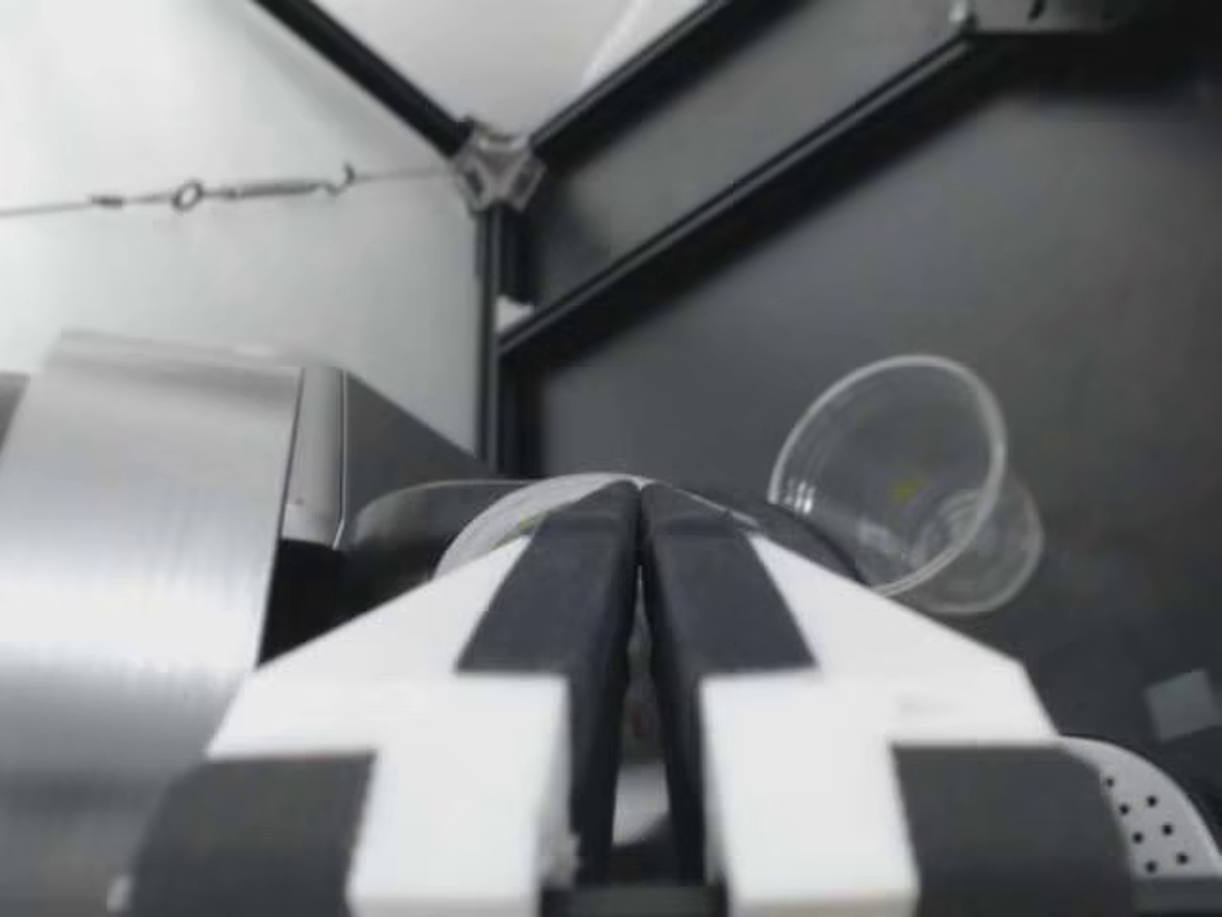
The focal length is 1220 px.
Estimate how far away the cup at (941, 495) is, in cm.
43.9
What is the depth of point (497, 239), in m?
0.746
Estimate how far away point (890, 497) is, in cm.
46.8
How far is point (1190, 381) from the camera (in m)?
0.428
